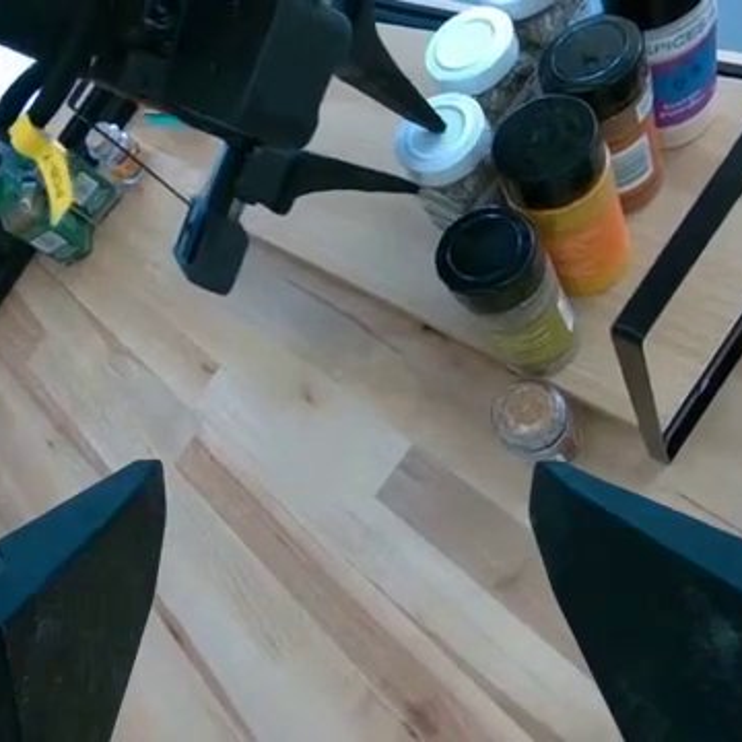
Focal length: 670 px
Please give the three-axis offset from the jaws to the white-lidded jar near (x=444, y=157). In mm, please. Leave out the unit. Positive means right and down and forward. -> (63, -40, 236)
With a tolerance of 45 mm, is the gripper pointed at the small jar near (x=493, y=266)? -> No
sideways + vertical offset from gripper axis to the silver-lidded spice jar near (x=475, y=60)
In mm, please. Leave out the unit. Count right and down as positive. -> (80, -84)
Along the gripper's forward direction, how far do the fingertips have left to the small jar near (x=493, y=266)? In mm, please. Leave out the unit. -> 185
